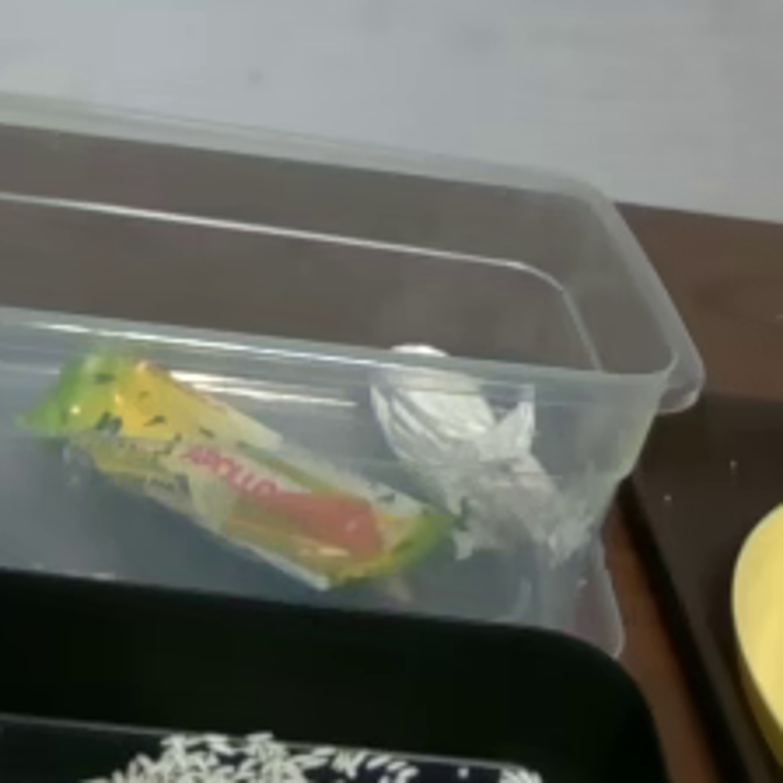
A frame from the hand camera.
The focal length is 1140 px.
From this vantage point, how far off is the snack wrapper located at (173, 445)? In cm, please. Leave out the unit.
27.0
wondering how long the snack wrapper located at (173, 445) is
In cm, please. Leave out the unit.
10.2
